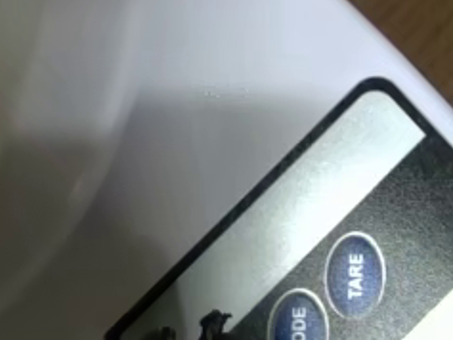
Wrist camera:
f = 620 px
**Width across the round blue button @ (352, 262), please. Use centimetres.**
That'd be about 1.1cm.

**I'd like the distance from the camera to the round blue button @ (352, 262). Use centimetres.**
Depth: 11.1cm.

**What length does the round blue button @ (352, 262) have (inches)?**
Best guess, 0.6in.

